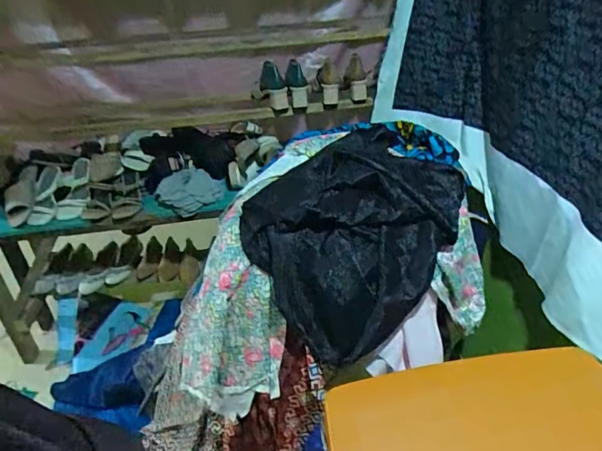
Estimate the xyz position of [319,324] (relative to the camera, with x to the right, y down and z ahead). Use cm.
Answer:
(3.9, 20.3, 87.4)

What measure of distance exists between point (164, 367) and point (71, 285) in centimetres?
53.7

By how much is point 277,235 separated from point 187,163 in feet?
2.201

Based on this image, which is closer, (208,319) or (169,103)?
(208,319)

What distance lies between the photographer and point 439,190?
0.899m

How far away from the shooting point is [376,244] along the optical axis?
33.87 inches

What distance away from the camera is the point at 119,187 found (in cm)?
128.2

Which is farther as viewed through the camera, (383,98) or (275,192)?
(383,98)

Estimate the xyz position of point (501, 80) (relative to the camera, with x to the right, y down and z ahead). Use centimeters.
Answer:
(50.2, -36.3, 106.3)

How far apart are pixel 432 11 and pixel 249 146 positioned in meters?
0.650

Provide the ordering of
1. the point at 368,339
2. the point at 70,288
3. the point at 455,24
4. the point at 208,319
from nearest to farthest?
the point at 368,339 → the point at 208,319 → the point at 455,24 → the point at 70,288

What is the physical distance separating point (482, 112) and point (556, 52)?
29.9 centimetres

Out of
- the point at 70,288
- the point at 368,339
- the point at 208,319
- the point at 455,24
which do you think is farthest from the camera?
the point at 70,288

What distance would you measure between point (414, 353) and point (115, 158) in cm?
106.3

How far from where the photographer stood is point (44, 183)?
4.192 feet

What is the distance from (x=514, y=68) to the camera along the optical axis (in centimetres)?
100.8

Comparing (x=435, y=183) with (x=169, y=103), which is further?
(x=169, y=103)

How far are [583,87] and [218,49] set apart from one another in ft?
2.779

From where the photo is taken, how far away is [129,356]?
54.52 inches

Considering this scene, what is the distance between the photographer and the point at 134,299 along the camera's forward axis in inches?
71.54

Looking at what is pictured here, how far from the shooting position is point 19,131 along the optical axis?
1332 mm

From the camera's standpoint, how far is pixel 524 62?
978mm

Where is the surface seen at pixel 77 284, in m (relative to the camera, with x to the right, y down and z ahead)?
(-0.792, 0.208, 1.501)
